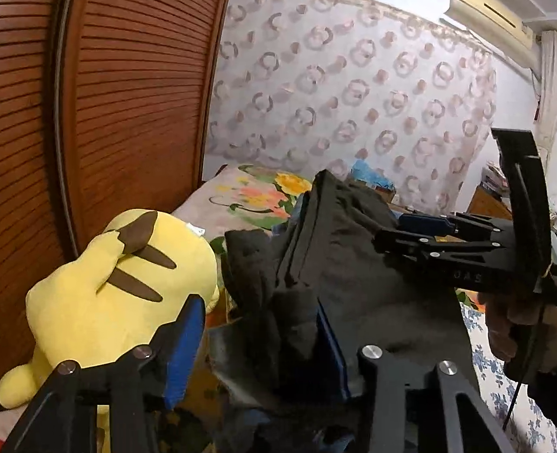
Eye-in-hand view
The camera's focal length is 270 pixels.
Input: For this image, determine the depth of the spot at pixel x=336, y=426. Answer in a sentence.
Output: In this image, the depth of the spot at pixel x=336, y=426 is roughly 8.3 centimeters.
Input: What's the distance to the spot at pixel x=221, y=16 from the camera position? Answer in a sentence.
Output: The spot at pixel x=221, y=16 has a depth from the camera of 76.0 centimeters.
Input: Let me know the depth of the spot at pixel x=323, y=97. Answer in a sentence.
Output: The depth of the spot at pixel x=323, y=97 is 166.4 centimeters.
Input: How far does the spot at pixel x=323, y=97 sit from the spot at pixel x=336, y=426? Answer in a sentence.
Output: The straight-line distance between the spot at pixel x=336, y=426 and the spot at pixel x=323, y=97 is 186.8 centimeters.
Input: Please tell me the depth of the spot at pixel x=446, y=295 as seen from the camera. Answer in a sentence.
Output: Relative to the camera, the spot at pixel x=446, y=295 sits at a depth of 15.3 centimeters.
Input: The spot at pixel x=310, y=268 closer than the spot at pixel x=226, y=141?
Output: yes
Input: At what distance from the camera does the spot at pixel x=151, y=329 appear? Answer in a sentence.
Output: The spot at pixel x=151, y=329 has a depth from the camera of 30.0 centimeters.
